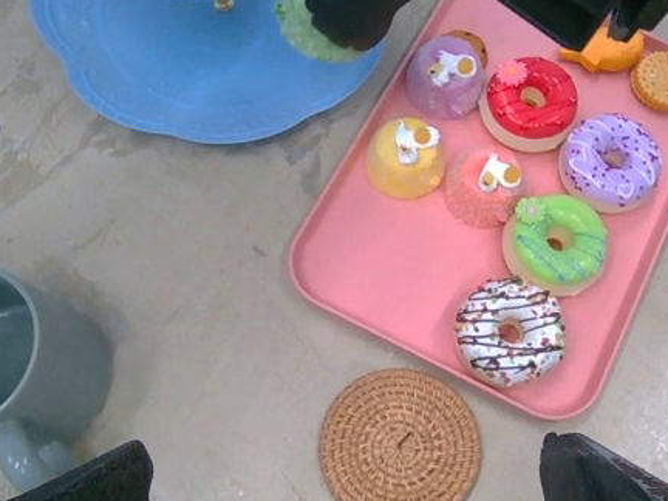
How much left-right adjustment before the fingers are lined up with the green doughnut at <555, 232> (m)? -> 0.117 m right
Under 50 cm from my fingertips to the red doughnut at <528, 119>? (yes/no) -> yes
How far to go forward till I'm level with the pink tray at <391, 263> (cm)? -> approx. 25.7 cm
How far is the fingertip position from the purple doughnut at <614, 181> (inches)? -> approx. 13.9 in
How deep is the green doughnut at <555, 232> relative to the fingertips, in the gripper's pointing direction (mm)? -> approx. 266 mm
